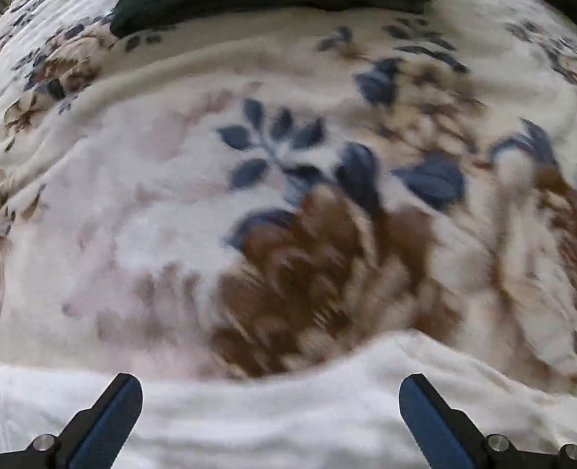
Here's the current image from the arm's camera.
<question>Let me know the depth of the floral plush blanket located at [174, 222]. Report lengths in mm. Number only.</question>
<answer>150</answer>
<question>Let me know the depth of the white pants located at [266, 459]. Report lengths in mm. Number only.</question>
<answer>115</answer>
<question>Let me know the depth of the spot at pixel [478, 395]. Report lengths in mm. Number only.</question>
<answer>116</answer>
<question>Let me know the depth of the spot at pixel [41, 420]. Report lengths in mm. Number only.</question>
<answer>122</answer>
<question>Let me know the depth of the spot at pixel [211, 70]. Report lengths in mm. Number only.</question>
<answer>178</answer>
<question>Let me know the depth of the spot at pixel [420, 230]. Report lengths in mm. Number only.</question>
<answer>151</answer>
